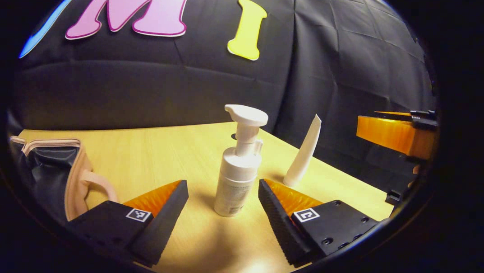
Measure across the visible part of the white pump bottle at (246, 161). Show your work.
Physical size ≈ 4.1 cm
Endpoints: (221, 159), (260, 163)
Apparent size = √((260 − 221)² + (163 − 159)²) = 39 px
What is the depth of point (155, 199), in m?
0.09
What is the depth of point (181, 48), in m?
0.36
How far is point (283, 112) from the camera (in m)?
0.73
